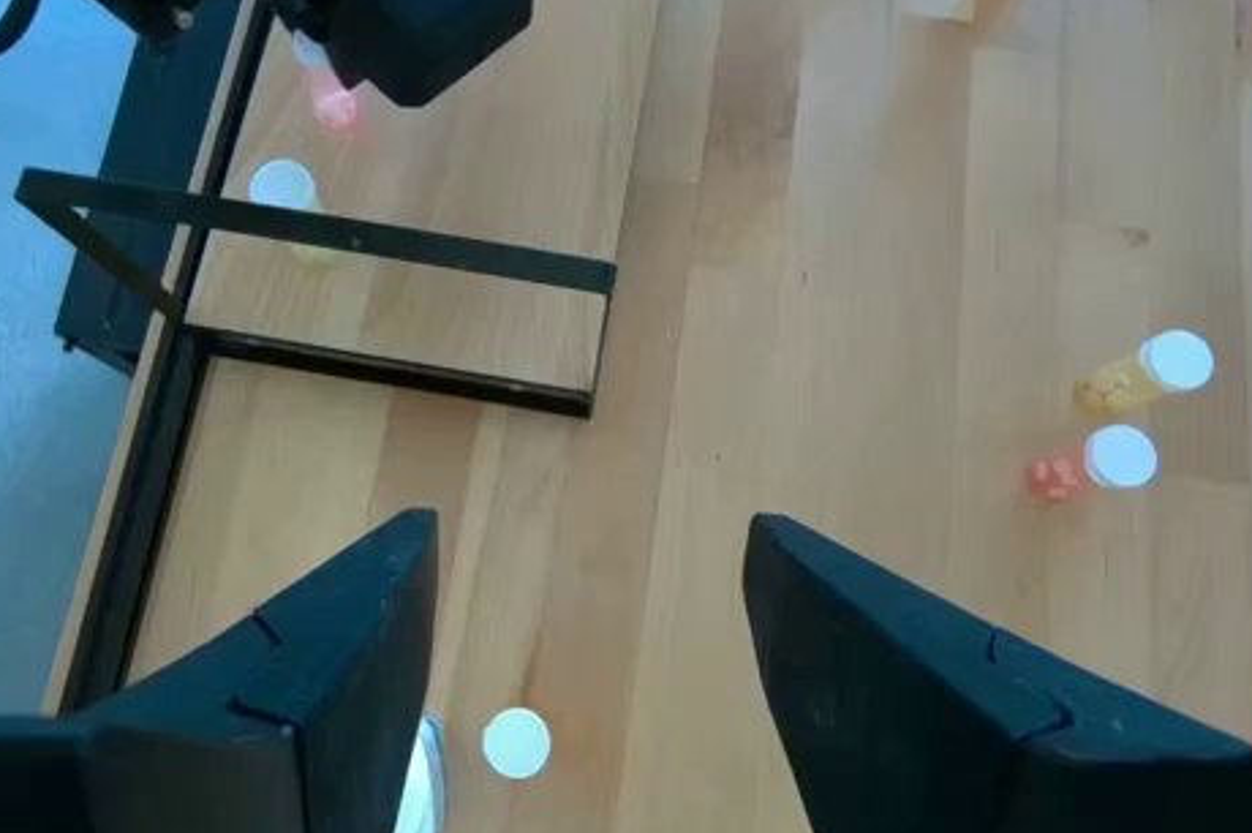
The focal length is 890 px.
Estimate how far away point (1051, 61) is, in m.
0.50
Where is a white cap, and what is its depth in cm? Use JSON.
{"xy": [1117, 450], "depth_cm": 38.0}
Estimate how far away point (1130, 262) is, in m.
0.46
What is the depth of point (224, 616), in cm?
43.3
